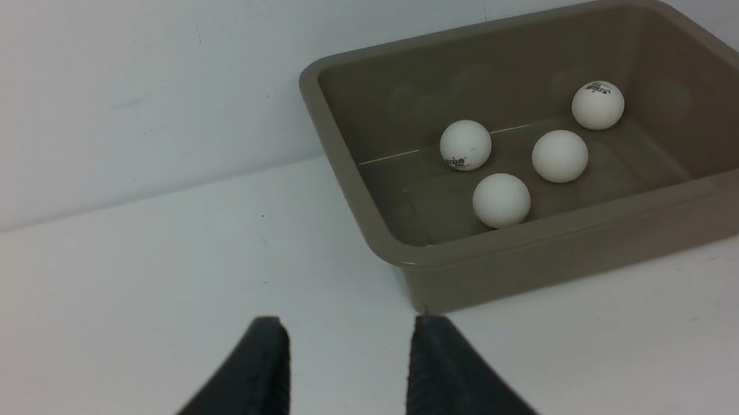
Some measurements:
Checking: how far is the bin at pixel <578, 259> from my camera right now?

0.457 metres.

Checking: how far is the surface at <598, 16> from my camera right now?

0.576 metres.

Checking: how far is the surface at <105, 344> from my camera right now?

0.464 metres.

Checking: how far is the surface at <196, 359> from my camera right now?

0.453 metres.

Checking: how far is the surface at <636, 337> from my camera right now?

0.462 metres.

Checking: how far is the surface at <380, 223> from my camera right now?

0.409 metres.

